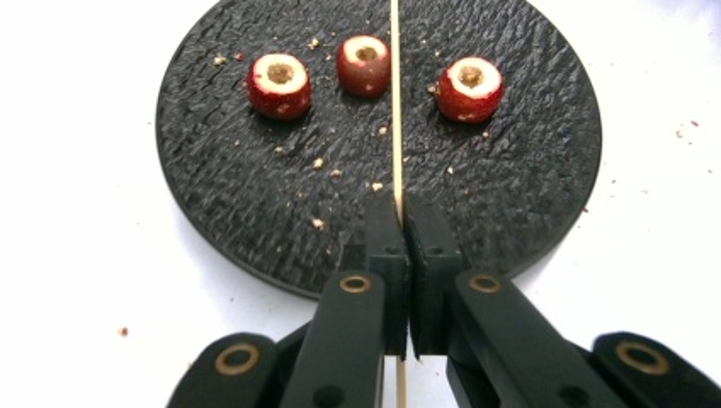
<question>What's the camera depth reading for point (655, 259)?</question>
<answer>Depth: 0.17m.</answer>
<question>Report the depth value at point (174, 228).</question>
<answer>Estimated at 0.17m.</answer>
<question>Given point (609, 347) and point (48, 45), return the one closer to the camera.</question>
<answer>Point (609, 347) is in front.</answer>
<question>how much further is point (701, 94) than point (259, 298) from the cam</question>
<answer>The gap is 0.05m.</answer>
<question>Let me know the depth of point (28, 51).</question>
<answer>Looks like 0.21m.</answer>
